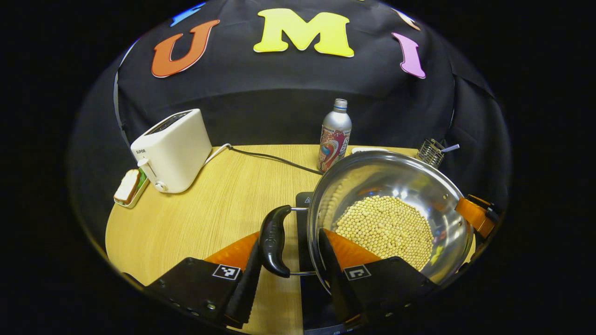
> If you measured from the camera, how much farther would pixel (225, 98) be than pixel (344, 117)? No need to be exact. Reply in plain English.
The depth of pixel (225, 98) minus the depth of pixel (344, 117) comes out to 17 centimetres.
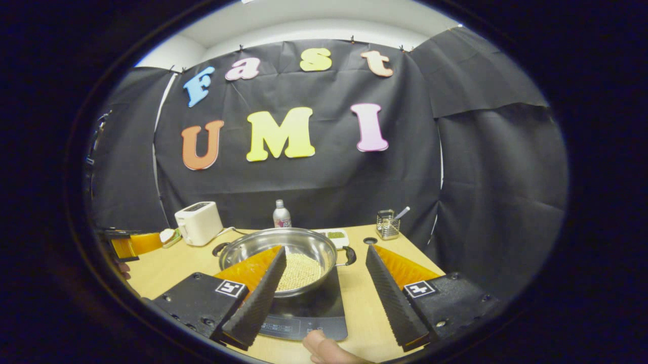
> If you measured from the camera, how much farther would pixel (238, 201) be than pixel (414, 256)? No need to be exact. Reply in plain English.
The depth of pixel (238, 201) minus the depth of pixel (414, 256) comes out to 39 centimetres.
